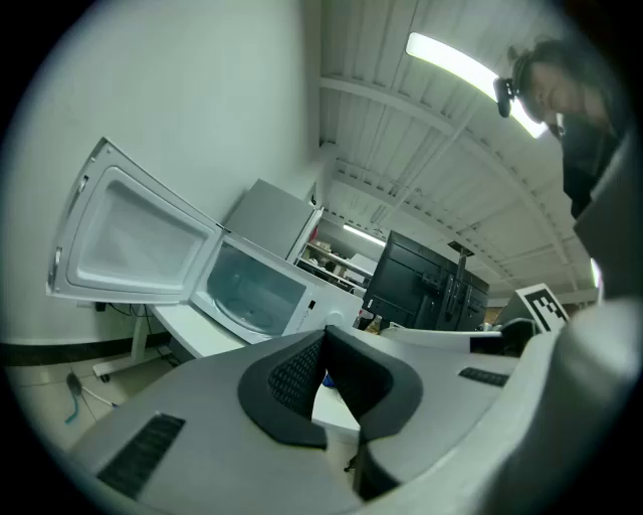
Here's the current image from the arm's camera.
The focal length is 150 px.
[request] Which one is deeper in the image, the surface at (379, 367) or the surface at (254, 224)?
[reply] surface at (254, 224)
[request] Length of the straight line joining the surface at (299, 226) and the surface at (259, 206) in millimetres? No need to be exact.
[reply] 335
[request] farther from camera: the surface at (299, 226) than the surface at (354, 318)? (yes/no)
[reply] Yes.
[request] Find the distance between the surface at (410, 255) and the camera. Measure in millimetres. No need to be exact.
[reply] 1213
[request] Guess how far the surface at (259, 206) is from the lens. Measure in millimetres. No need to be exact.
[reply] 1028
